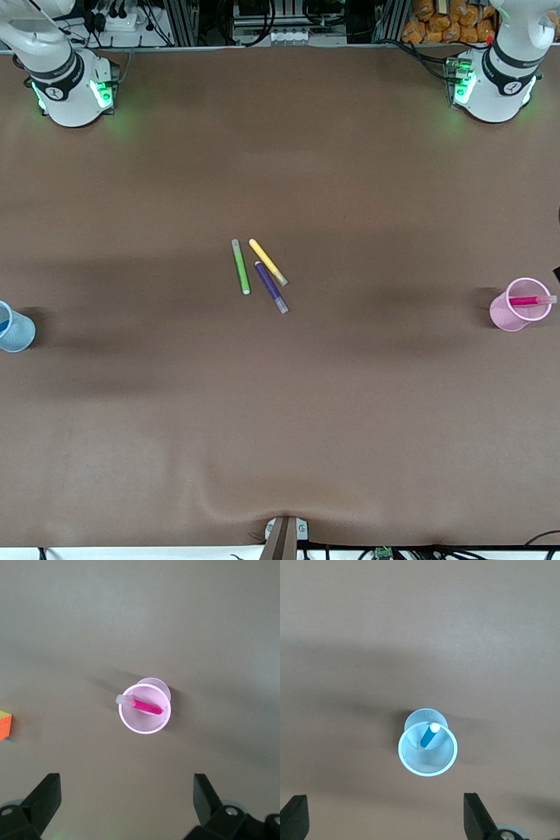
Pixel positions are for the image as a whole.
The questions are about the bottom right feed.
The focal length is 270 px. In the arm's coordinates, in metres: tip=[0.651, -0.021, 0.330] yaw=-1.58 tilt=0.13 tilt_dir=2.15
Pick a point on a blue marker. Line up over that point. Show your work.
Blue marker: pixel (428, 734)
Where the gripper would land: (414, 701)
Offset right in the picture: about 0.025 m
Offset up in the picture: about -0.037 m
Picture right, in the arm's axes = (cos(yaw), sin(yaw)) = (cos(-1.58), sin(-1.58)) = (-0.009, -1.000)
Picture up, in the arm's axes = (-sin(yaw), cos(yaw)) = (1.000, -0.009)
Move = offset right * picture right + offset up * picture up = 0.025 * (-0.009, -1.000) + (-0.037) * (1.000, -0.009) = (-0.037, -0.025) m
Goal = tip + move = (0.651, -0.021) + (-0.037, -0.025) = (0.614, -0.046) m
Distance to move = sqrt((-0.037)^2 + (-0.025)^2) = 0.045 m
Lined up before the move (within 0.02 m)? 0.045 >= 0.02, so no
